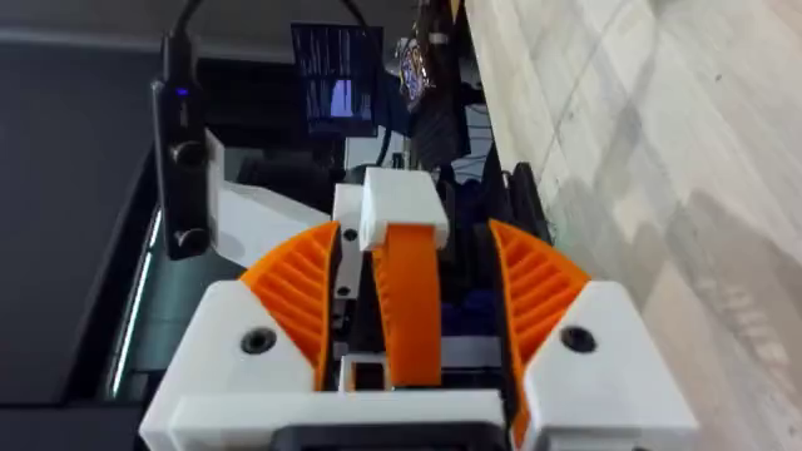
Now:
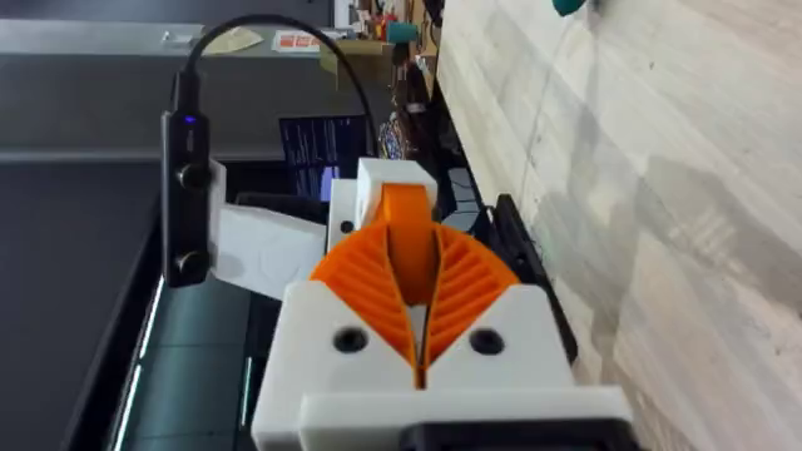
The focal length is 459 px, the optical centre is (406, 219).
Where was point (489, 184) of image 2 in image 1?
[508, 146]
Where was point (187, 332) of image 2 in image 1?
hidden
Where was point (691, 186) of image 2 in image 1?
[735, 231]
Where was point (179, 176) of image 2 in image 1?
[174, 152]
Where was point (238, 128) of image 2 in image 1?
[248, 24]
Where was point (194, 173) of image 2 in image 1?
[190, 153]
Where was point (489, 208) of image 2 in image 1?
[505, 173]
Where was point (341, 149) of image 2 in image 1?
[355, 63]
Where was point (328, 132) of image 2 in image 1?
[343, 43]
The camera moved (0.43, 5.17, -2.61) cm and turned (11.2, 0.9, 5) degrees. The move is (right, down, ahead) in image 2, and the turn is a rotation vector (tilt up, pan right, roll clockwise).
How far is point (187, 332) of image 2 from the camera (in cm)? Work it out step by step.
Same point in image 1: hidden, so can't triangulate
Estimated depth ≈ 339.6 cm
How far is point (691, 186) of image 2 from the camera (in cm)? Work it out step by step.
Same point in image 1: (735, 231)
Lens distortion: small
Without the rotation = (735, 231) rotated by (-11.2, -0.9, -5) degrees = (734, 293)
Parallax in y = 293 - 186 = 107 px
Pixels from centre = 293 - 219 = 74 px
Depth = (focal length * move down - pixels from centre * move ahead) / parallax = (459 * 5.17 - 74 * (-2.61)) / 107 = (2373.03 - (-193.14)) / 107 = 2566.17 / 107 = 24.0 cm
